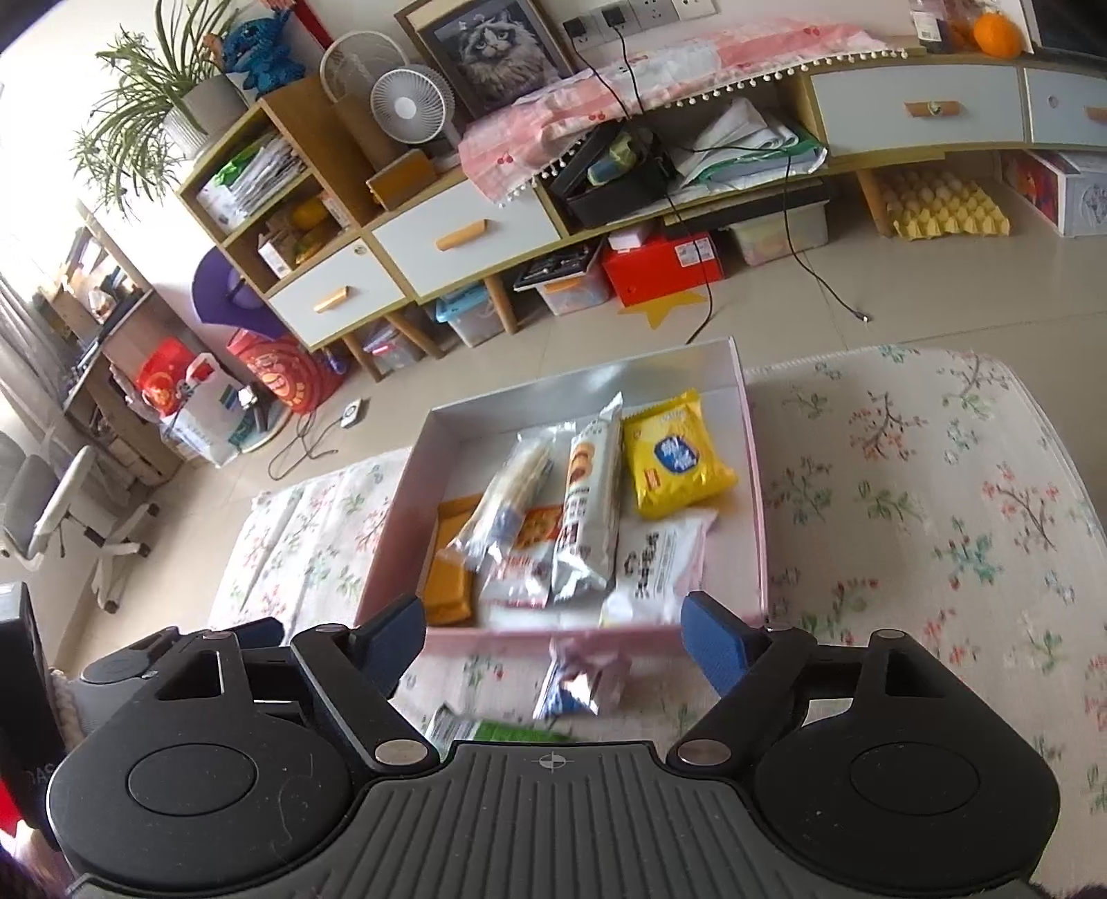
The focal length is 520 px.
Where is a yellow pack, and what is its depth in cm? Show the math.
Pixel: (674, 463)
Endpoints: (632, 473), (710, 439)
Span in pixels = sqrt((710 - 632)^2 + (473 - 439)^2) = 85 px
Real span: about 5.3 cm
Depth = focal length * real span / span in pixels = 520 * 5.3 / 85 = 32.4 cm
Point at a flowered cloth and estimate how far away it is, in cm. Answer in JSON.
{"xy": [505, 148], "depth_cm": 81.5}
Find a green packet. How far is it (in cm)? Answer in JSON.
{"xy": [447, 725], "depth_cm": 24.7}
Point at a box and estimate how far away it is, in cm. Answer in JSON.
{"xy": [467, 438], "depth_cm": 44.1}
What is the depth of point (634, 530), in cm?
30.4
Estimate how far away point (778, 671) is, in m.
0.076
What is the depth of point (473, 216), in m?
0.929
